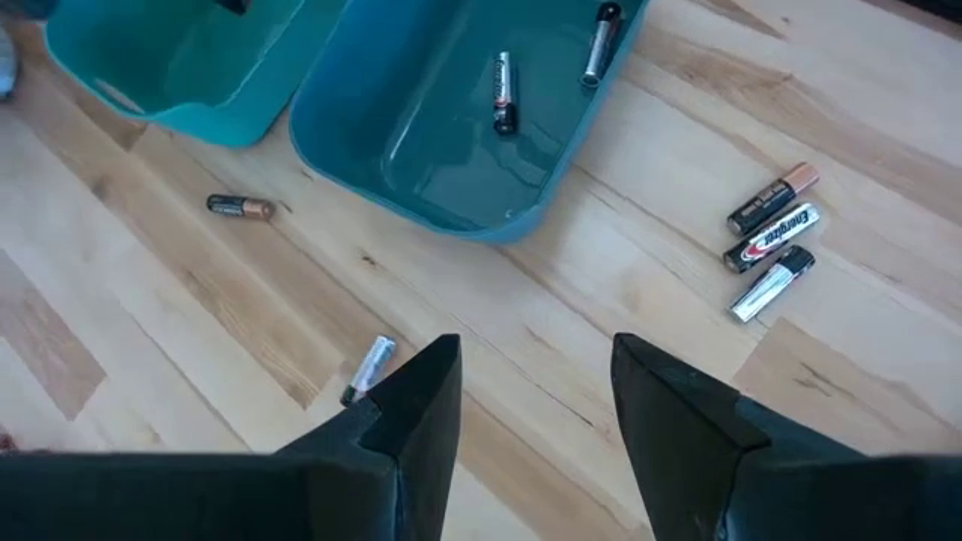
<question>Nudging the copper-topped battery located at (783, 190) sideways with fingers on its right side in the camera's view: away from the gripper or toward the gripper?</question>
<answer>Toward the gripper</answer>
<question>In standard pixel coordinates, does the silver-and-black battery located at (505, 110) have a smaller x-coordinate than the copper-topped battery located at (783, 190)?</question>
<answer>Yes</answer>
